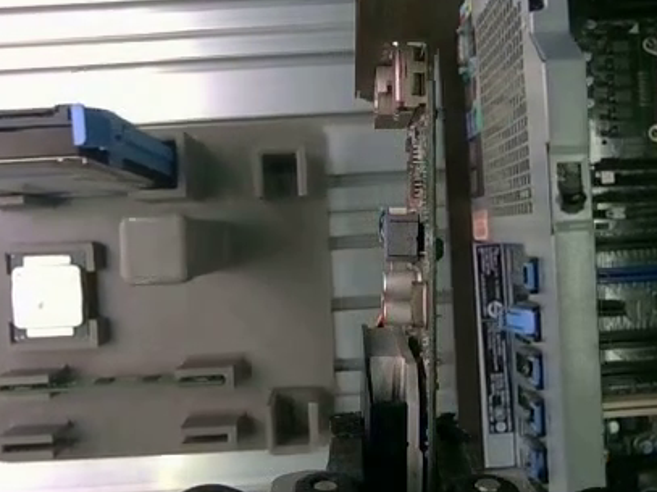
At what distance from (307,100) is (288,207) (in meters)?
0.070

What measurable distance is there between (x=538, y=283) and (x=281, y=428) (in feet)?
0.640

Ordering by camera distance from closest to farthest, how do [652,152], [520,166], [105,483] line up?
[520,166]
[652,152]
[105,483]

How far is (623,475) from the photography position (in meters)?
0.349

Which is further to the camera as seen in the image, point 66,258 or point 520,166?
point 66,258

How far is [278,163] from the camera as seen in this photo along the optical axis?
0.387 meters

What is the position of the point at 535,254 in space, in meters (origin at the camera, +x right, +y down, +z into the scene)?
(0.088, 0.003, 0.267)

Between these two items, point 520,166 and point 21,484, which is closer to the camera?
point 520,166

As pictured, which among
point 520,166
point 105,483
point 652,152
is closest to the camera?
point 520,166

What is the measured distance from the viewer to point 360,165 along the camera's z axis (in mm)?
413

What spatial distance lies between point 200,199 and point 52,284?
0.103 meters

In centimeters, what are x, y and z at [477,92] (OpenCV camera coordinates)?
(8.5, -8.8, 35.7)

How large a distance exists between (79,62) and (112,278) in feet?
0.466

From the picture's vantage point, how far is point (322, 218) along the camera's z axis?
411mm

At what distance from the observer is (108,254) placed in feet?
1.349

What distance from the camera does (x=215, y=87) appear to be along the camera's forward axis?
415 millimetres

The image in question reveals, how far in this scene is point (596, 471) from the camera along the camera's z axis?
0.243 meters

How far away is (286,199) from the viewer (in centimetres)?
41.1

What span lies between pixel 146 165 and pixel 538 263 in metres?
0.202

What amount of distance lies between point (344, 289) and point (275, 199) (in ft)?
0.241

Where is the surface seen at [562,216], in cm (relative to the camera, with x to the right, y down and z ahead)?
(9.1, -1.1, 24.2)

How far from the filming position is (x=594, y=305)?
0.786 ft

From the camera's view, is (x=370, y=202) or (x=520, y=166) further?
(x=370, y=202)
